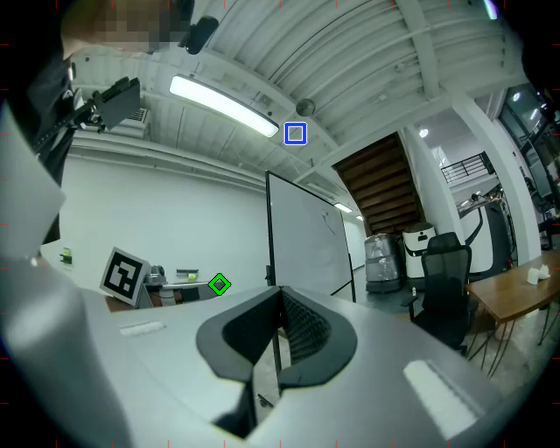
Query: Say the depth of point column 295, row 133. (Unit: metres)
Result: 1.74 metres.
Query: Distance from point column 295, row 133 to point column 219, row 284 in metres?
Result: 2.13 metres.
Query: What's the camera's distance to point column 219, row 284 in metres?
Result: 0.19 metres.
